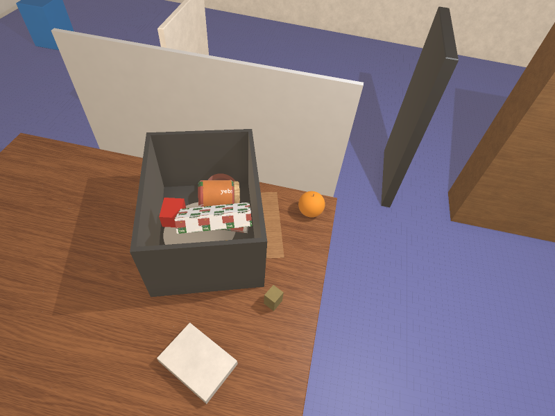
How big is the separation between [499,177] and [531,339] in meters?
0.85

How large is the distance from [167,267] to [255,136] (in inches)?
33.11

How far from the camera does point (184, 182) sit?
3.959ft

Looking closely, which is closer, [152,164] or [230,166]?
[152,164]

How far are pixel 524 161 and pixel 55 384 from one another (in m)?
2.16

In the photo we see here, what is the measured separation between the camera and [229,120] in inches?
60.38

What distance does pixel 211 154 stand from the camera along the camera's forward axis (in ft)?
3.71

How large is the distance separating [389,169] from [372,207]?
0.27 m

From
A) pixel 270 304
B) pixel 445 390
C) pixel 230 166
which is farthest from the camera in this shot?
pixel 445 390

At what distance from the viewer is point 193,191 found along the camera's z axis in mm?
1208

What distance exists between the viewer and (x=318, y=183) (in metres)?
1.69

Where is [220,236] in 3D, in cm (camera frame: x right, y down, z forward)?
(-16.1, 8.1, 103.9)

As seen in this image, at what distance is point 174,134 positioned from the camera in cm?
105.5

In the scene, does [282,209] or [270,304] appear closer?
[270,304]

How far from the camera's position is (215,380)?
828 millimetres

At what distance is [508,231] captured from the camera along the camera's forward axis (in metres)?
2.31

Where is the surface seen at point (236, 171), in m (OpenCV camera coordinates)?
(-0.134, -0.118, 1.201)
